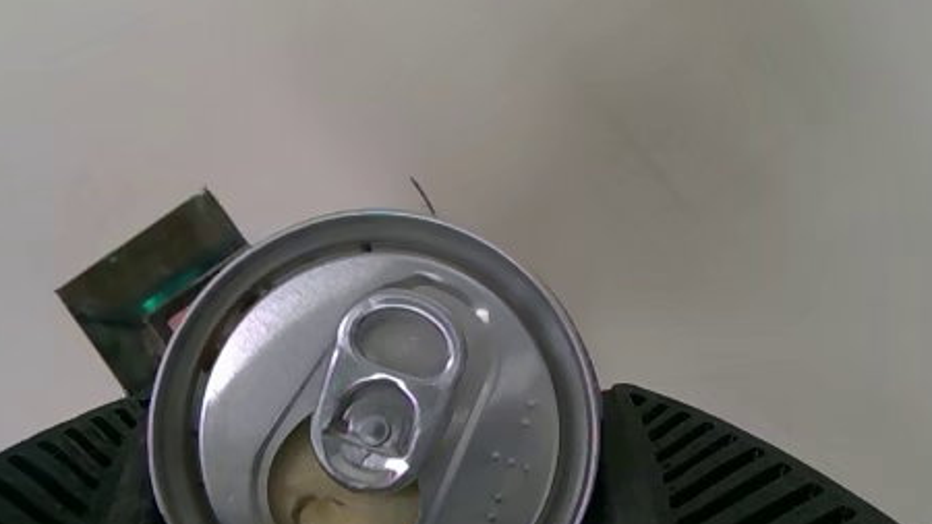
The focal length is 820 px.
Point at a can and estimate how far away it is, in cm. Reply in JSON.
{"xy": [375, 409], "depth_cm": 9.5}
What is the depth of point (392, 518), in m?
0.096
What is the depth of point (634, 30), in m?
0.271
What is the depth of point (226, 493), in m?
0.095
